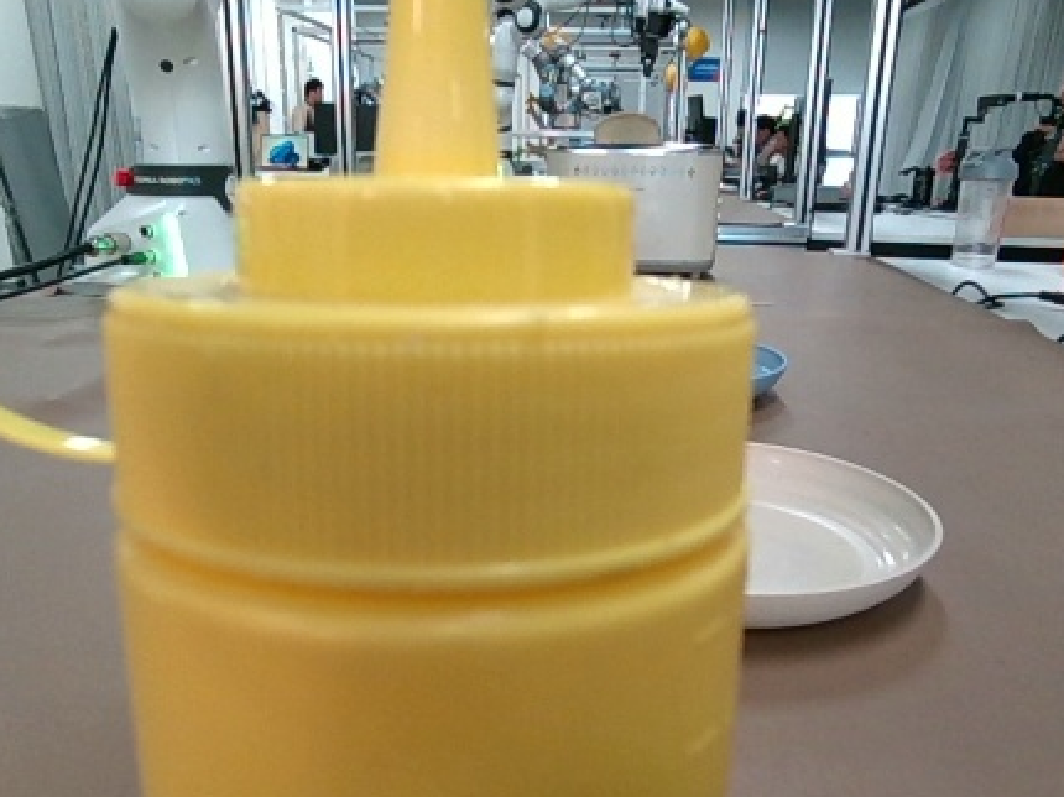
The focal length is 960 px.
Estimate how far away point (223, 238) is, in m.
1.19
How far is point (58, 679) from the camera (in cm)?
33.4
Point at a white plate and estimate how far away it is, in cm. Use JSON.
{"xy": [840, 535], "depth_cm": 45.0}
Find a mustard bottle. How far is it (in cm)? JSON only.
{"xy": [434, 449], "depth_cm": 8.1}
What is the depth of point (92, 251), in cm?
114.0
